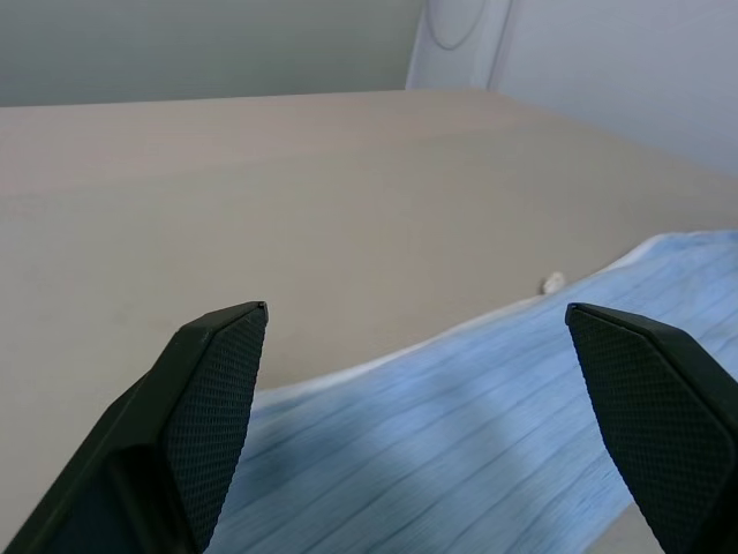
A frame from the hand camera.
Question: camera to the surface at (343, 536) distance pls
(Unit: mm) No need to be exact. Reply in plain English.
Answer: Somewhere near 126 millimetres.

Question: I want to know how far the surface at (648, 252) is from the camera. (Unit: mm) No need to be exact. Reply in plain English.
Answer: 294 millimetres or so.

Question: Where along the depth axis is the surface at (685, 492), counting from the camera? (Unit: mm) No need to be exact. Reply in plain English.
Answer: I'd estimate 66 millimetres.

